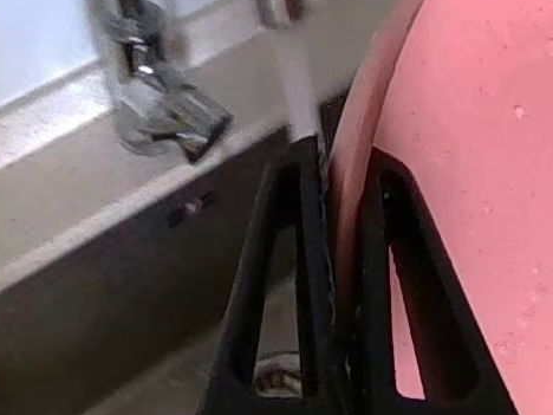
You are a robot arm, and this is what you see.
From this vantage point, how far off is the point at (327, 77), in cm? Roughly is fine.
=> ~57 cm
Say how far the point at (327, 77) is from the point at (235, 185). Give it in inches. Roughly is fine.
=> ~4 in
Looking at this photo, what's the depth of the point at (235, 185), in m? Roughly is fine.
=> ~0.56 m
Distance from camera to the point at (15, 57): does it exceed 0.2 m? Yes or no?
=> Yes
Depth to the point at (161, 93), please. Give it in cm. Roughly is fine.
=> ~47 cm
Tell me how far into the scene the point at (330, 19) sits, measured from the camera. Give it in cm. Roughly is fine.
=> ~60 cm
